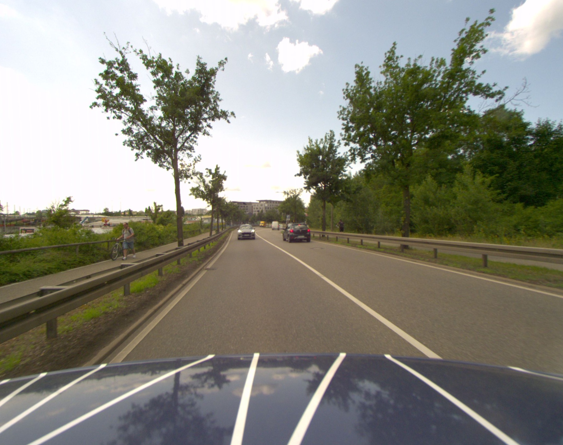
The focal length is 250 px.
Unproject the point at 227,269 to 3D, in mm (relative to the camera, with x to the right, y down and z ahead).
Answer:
(-2092, 1777, 9381)

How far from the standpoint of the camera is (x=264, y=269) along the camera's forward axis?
9.16 meters

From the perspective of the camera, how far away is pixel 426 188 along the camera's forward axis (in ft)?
75.7

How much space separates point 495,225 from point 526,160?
10448 millimetres

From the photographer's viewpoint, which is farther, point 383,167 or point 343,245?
point 343,245

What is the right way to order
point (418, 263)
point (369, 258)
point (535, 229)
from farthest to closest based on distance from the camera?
point (535, 229) > point (369, 258) > point (418, 263)

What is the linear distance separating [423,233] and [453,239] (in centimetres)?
650

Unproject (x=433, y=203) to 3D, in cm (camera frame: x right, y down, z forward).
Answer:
(1244, -161, 2264)

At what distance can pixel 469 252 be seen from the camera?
320 inches

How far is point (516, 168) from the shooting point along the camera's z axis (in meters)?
23.3

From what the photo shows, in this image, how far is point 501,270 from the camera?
826cm

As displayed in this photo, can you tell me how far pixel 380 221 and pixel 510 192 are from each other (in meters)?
10.1

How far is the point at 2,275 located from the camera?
581 cm

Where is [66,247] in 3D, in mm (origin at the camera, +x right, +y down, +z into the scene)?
(-7930, 896, 8582)

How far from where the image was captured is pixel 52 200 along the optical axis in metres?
16.1

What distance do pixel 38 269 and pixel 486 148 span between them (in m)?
33.3

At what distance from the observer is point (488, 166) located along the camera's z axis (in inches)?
945

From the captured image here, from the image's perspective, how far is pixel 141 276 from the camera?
199 inches

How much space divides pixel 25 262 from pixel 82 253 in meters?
1.91

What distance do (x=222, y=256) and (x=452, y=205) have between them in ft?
62.9

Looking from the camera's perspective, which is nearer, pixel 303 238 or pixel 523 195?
pixel 303 238

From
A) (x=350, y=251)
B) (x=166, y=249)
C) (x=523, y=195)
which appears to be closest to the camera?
(x=350, y=251)

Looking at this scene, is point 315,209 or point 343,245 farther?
point 315,209
